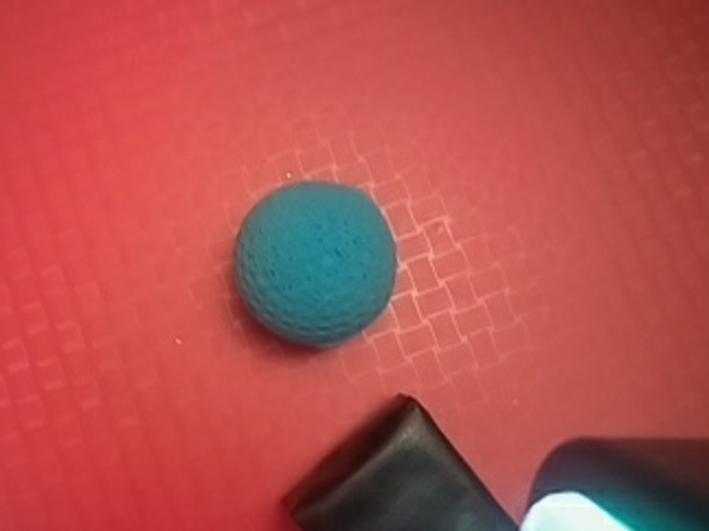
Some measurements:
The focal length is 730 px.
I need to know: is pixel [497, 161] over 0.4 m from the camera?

no

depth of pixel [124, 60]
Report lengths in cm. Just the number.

21.2

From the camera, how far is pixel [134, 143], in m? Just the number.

0.208

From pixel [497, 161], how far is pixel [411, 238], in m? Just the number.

0.035

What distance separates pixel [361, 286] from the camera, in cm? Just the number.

17.6

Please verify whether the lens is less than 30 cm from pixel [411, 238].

yes

